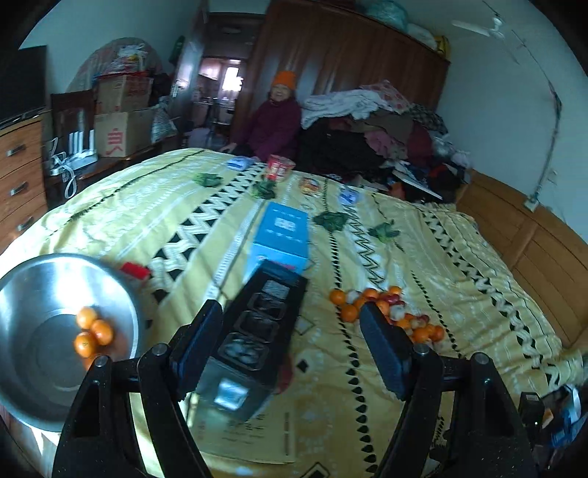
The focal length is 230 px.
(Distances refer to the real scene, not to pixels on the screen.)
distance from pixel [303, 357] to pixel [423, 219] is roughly 1.13 m
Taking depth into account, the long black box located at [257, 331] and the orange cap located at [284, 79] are 1.70 m apart.
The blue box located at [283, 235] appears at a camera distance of 0.36 m.
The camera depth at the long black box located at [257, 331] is 0.20 m.
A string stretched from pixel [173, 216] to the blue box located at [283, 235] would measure 0.37 m.
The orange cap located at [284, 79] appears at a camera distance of 1.32 m.
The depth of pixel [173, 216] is 0.55 m.
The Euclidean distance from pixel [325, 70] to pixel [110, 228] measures 2.07 m.
